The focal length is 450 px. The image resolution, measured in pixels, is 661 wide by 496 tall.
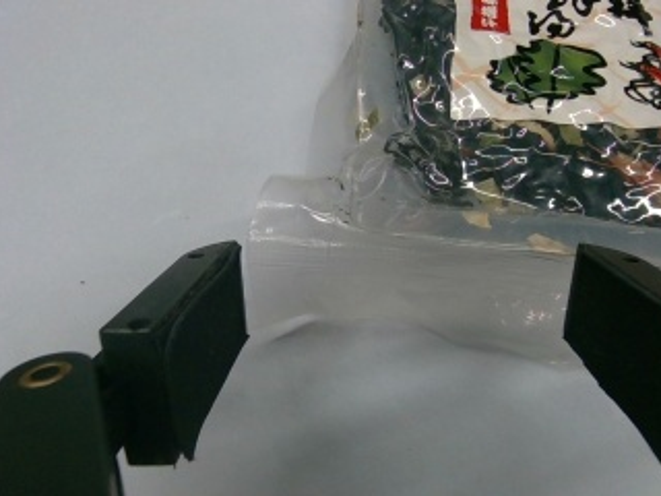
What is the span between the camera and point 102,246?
142mm

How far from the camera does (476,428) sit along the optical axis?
11.1 cm

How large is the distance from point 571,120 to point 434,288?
62 millimetres

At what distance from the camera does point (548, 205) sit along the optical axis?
11.5 cm

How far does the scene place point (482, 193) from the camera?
11.8 centimetres

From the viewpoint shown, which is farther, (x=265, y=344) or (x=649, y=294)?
(x=265, y=344)

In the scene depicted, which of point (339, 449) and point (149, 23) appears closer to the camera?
point (339, 449)

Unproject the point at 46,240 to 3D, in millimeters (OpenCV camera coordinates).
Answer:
(-88, -2, 145)

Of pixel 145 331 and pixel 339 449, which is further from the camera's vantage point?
pixel 339 449

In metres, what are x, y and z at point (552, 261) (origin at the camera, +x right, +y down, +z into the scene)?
(0.056, 0.003, 0.109)

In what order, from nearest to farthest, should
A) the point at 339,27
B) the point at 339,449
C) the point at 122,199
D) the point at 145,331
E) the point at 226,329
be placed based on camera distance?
the point at 145,331
the point at 226,329
the point at 339,449
the point at 122,199
the point at 339,27

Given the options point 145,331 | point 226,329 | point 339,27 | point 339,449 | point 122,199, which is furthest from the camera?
point 339,27

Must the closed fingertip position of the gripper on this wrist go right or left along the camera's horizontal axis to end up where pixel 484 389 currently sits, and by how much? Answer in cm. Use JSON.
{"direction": "right", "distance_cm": 2.2}

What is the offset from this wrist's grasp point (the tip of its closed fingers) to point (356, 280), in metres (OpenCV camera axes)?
(-0.011, 0.003, 0.016)

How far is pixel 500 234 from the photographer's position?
0.359 feet

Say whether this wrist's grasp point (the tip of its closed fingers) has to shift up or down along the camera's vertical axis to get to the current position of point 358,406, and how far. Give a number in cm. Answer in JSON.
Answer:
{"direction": "down", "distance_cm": 3.5}

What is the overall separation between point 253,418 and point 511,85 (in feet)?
0.390

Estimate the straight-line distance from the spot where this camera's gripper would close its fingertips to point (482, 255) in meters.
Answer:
0.021

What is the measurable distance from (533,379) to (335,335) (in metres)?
0.054

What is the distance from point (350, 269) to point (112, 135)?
99mm

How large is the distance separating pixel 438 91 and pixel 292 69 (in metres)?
0.063

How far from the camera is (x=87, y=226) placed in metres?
0.146

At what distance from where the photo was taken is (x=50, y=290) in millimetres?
137

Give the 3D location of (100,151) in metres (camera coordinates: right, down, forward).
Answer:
(-0.078, -0.033, 0.158)

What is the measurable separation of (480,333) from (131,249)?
10.6cm

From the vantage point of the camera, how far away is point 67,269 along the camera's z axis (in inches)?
5.50

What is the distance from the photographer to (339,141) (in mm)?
151
